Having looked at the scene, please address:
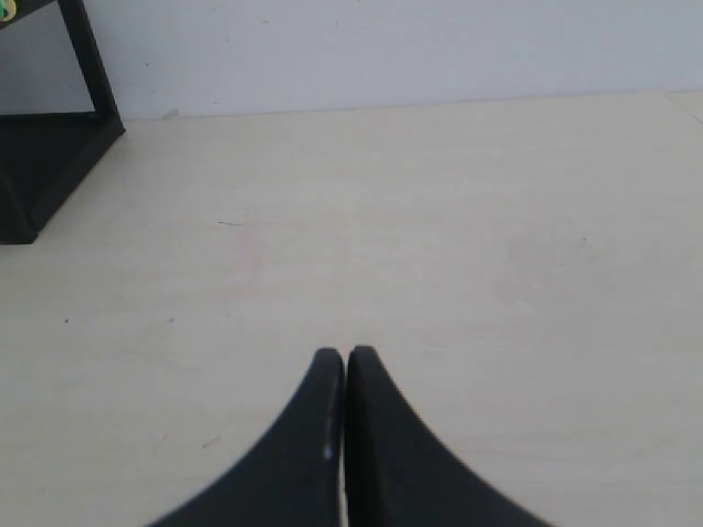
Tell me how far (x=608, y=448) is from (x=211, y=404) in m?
0.219

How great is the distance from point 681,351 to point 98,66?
23.50 inches

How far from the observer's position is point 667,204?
463 mm

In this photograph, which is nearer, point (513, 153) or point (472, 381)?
point (472, 381)

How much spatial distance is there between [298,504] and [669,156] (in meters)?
0.573

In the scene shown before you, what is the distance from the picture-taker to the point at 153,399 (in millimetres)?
332

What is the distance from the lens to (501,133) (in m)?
0.587

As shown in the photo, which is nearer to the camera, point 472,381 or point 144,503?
point 144,503

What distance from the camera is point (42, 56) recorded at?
612mm

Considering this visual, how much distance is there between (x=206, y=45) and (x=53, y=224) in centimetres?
26.5

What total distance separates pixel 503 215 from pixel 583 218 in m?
0.064

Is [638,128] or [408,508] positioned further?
[638,128]

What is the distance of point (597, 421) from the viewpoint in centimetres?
30.3

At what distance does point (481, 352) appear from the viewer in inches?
13.58

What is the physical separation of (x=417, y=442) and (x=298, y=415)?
0.019m

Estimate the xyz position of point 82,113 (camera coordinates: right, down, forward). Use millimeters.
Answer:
(-311, -174, 628)

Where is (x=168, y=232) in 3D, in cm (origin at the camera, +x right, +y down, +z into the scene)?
(-15.8, -2.7, 47.1)

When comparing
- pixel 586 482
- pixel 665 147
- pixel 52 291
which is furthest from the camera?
pixel 665 147

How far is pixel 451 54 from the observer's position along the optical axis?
62.0cm

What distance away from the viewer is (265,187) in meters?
0.523

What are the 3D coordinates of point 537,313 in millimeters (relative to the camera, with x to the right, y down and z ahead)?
(125, 33, 370)

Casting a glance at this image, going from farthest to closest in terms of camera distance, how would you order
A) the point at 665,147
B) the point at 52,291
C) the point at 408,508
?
1. the point at 665,147
2. the point at 52,291
3. the point at 408,508

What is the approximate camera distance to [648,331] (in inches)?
13.83
